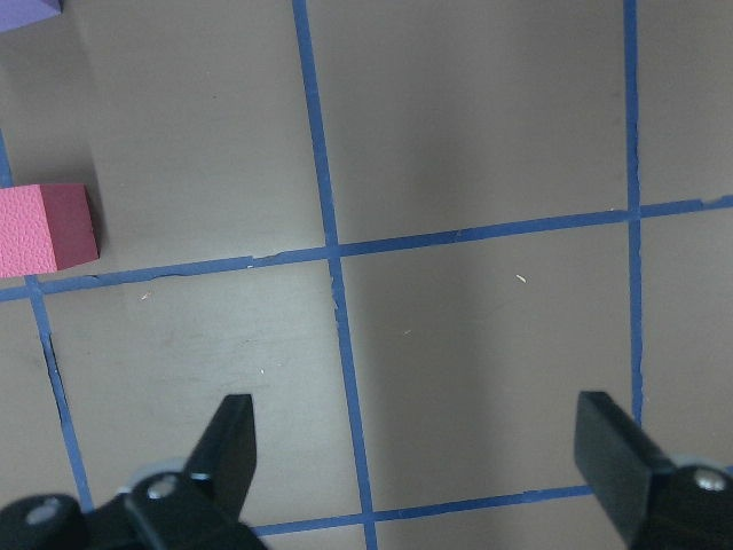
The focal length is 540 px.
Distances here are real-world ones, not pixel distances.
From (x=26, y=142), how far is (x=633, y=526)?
0.456m

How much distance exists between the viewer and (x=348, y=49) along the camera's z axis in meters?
0.394

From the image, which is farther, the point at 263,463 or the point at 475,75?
the point at 263,463

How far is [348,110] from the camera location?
15.87 inches

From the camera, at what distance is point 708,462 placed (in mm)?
467

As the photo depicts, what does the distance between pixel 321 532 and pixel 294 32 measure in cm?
41.4

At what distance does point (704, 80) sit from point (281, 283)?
0.361 metres

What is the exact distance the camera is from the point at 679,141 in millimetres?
413

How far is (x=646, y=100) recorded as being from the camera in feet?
1.333

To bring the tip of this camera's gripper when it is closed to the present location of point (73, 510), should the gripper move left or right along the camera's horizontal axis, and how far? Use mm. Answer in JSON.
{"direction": "left", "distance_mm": 64}

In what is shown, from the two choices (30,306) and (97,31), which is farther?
(30,306)

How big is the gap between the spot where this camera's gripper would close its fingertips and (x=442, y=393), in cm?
30.1

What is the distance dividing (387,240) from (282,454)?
0.673 ft

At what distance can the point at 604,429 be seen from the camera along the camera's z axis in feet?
0.413

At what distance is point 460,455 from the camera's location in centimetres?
46.2

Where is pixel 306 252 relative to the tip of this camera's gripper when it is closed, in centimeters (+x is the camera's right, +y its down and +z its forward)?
(-6.6, -5.5, 26.5)

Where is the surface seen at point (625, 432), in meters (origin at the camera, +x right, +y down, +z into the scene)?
(0.056, 0.035, 0.119)

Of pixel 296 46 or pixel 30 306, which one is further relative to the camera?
pixel 30 306

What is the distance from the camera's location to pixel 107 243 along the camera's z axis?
418 millimetres

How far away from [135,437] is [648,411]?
437mm

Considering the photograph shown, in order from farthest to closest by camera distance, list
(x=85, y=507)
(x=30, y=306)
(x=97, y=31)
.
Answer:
(x=85, y=507), (x=30, y=306), (x=97, y=31)

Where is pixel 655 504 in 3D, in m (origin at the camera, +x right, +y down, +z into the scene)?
(0.052, 0.043, 0.099)

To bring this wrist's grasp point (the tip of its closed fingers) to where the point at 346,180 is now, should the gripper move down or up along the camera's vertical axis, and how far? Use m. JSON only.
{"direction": "up", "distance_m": 0.110}

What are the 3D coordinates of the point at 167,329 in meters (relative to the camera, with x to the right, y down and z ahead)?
(-0.168, 0.046, 0.434)

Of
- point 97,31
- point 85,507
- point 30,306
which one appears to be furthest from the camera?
point 85,507

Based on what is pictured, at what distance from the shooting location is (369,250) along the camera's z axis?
0.425 meters

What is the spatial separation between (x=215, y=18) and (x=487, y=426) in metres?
0.386
